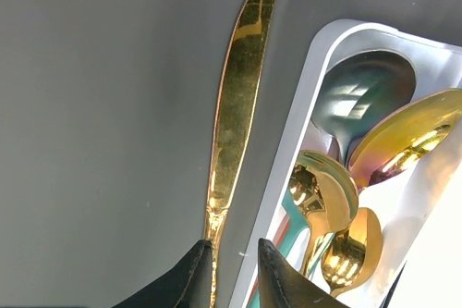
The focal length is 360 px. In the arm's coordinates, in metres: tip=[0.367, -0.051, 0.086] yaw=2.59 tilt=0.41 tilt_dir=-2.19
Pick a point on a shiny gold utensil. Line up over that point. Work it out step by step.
Shiny gold utensil: at (241, 71)
Spot straight below the gripper: (231, 180)
Offset right in the picture ~ 0.006 m
Offset up in the picture ~ 0.061 m
Picture right, in the arm's axes = (cos(yaw), sin(yaw)) = (cos(2.59), sin(2.59)) = (-0.852, 0.524)
Picture up, in the arm's axes = (-sin(yaw), cos(yaw)) = (-0.524, -0.852)
Move = offset right * picture right + offset up * picture up = 0.006 * (-0.852, 0.524) + 0.061 * (-0.524, -0.852) = (-0.037, -0.049) m
New position = tip + move = (0.367, -0.051) + (-0.037, -0.049) = (0.330, -0.100) m
Distance to move = sqrt((-0.037)**2 + (-0.049)**2) = 0.061 m
Lined up before the move (within 0.02 m)? 0.061 >= 0.02, so no
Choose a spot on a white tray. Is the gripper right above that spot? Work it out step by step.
White tray: at (404, 201)
Spot straight below the gripper: (231, 180)
Offset right in the picture ~ 0.101 m
Offset up in the picture ~ -0.012 m
Picture right, in the arm's axes = (cos(yaw), sin(yaw)) = (cos(2.59), sin(2.59)) = (-0.852, 0.524)
Picture up, in the arm's axes = (-sin(yaw), cos(yaw)) = (-0.524, -0.852)
Move = offset right * picture right + offset up * picture up = 0.101 * (-0.852, 0.524) + (-0.012) * (-0.524, -0.852) = (-0.080, 0.063) m
New position = tip + move = (0.367, -0.051) + (-0.080, 0.063) = (0.287, 0.012) m
Distance to move = sqrt((-0.080)**2 + 0.063**2) = 0.102 m
Lined up (within 0.02 m)? 0.102 >= 0.02, so no
